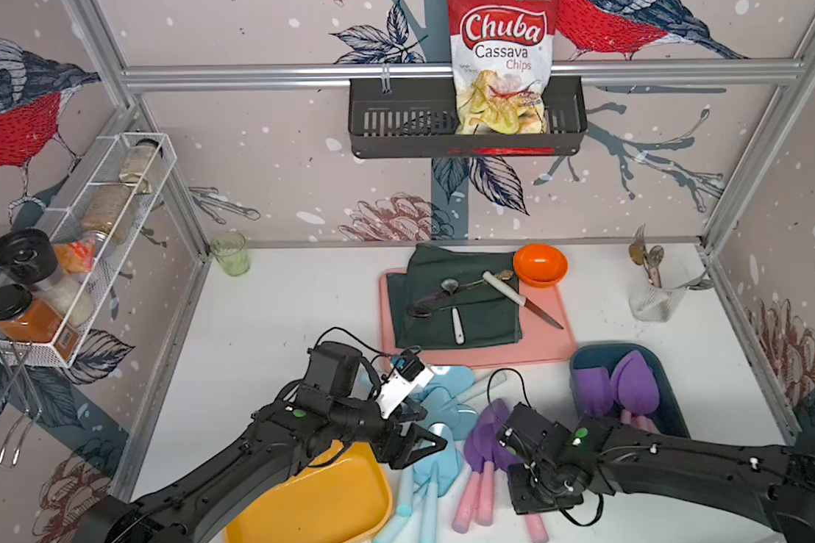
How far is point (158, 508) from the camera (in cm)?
46.2
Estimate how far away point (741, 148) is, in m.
1.107
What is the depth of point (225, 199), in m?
1.191
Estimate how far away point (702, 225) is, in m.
1.255
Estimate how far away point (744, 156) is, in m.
1.094
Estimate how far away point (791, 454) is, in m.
0.476
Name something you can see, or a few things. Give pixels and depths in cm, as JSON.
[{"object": "dark metal spoon", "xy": [423, 308], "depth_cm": 110.2}, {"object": "small green glass", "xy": [229, 247], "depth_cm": 118.6}, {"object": "white wire spice rack", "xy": [71, 266], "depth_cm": 69.6}, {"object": "orange bowl", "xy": [534, 264], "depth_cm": 113.1}, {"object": "white handled small spoon", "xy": [457, 326], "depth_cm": 107.3}, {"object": "dark green cloth", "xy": [443, 301], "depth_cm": 112.1}]
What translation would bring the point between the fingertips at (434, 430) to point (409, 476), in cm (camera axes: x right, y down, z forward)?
-4.0, 8.8, 5.1
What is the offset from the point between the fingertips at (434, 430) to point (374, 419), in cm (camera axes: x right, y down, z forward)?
-8.3, -3.5, -7.7
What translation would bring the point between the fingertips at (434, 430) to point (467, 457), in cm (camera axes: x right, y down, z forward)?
5.7, 7.2, 9.7
